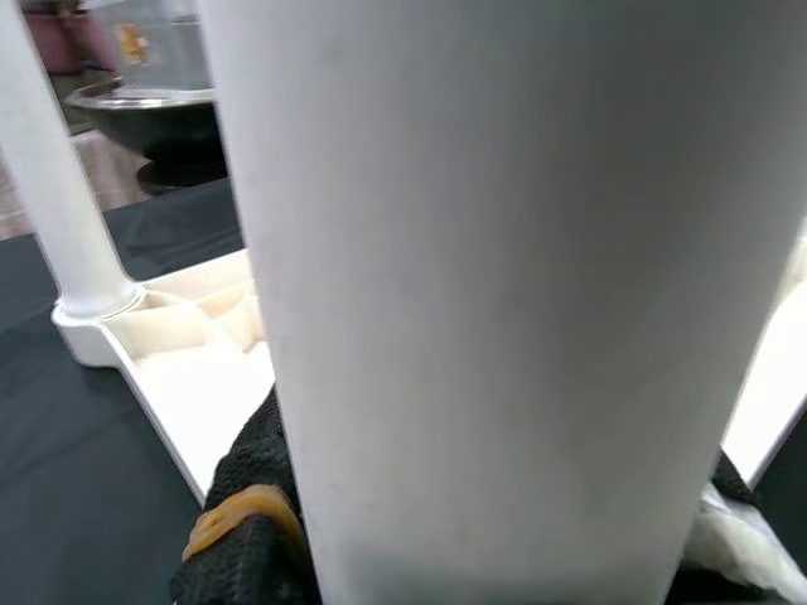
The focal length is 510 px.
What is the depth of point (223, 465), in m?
0.062
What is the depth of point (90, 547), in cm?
17.6
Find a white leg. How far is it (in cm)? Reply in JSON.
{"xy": [522, 211], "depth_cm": 4.6}
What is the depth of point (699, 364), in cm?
5.3
